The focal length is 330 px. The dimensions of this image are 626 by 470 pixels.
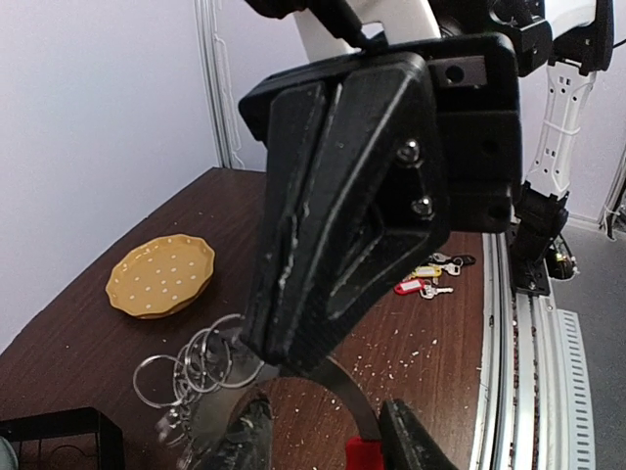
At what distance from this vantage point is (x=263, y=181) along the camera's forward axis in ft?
2.54

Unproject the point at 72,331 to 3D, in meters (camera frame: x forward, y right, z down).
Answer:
(0.413, -0.402, 0.139)

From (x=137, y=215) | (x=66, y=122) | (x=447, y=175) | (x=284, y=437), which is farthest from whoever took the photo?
(x=137, y=215)

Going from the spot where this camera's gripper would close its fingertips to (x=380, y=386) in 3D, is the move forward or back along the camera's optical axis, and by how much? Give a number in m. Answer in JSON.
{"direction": "forward", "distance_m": 0.261}

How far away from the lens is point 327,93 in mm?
90

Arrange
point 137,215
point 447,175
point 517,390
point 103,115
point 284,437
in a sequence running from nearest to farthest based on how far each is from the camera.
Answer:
point 447,175, point 284,437, point 517,390, point 103,115, point 137,215

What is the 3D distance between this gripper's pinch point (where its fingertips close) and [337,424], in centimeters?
26.7

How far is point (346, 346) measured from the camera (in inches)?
15.86

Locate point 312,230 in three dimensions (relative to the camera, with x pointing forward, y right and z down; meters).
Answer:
(0.071, -0.002, -0.003)

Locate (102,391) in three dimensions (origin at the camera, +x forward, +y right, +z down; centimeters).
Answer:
(33.8, -29.1, 19.3)

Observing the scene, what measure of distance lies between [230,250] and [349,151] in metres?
0.53

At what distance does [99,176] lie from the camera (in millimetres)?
539

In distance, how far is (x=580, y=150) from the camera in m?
0.54

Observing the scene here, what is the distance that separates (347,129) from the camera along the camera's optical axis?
76 millimetres

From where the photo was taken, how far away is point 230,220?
0.65 m

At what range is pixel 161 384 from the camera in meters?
0.36

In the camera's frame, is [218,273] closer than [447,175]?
No

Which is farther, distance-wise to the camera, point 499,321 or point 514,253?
point 514,253

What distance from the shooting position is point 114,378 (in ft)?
1.17

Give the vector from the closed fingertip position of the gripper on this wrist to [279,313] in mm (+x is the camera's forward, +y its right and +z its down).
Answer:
(-25, -10, -38)

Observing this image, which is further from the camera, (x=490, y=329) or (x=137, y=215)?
(x=137, y=215)

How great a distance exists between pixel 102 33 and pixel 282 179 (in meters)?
0.67

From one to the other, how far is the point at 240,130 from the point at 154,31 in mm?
360

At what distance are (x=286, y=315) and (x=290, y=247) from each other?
0.01 metres

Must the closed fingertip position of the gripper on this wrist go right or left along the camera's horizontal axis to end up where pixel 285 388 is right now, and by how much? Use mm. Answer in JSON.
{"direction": "left", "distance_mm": 45}

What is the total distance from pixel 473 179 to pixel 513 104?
3.0 cm

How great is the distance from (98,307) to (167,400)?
0.777 ft
